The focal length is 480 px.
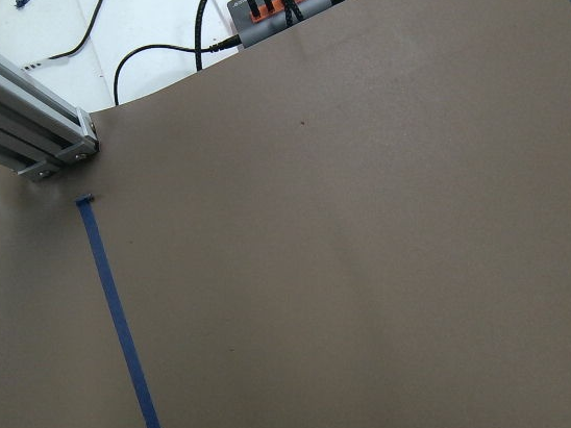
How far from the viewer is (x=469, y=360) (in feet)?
1.049

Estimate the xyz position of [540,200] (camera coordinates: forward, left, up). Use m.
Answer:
(0.333, -0.173, 0.009)

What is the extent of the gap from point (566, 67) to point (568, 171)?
0.249 ft

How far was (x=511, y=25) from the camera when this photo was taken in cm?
35.9

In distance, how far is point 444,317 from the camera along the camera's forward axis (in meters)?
0.328

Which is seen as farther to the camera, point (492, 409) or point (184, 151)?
point (184, 151)

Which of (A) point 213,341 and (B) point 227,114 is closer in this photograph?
(A) point 213,341

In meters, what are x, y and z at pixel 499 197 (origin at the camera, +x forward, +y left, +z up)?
(0.337, -0.147, 0.011)

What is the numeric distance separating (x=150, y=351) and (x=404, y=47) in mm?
297

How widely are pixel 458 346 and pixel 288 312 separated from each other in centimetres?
11.7

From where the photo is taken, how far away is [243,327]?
13.62 inches

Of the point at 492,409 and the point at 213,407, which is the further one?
the point at 213,407

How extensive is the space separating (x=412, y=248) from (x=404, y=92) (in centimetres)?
11.7

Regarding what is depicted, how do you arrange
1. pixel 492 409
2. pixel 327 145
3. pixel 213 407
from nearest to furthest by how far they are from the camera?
pixel 492 409
pixel 213 407
pixel 327 145

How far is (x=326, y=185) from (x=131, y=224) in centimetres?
15.5

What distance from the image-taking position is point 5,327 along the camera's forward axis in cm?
37.4

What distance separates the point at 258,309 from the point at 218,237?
6.2cm

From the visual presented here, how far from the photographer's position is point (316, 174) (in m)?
0.360

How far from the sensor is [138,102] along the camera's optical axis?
0.393 metres

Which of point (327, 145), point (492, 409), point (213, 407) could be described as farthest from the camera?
point (327, 145)

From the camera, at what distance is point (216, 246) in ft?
1.186

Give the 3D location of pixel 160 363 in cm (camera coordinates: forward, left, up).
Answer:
(34.9, 9.2, -11.1)

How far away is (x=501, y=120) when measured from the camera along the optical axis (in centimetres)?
34.7
